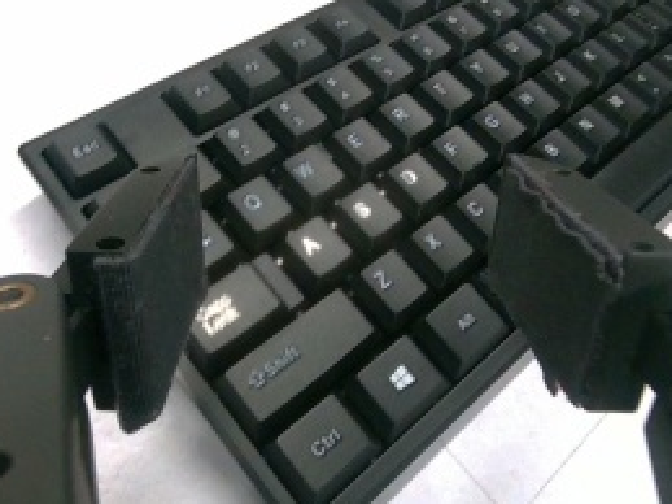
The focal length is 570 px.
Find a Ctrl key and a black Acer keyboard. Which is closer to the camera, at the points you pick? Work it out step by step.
Ctrl key: pixel (320, 453), depth: about 12.2 cm
Black Acer keyboard: pixel (603, 55), depth: about 19.9 cm
Compare the depths: 12.2 < 19.9
Closer: Ctrl key
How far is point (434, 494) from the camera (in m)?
0.14
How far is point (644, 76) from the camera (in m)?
0.20
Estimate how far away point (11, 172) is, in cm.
16.6
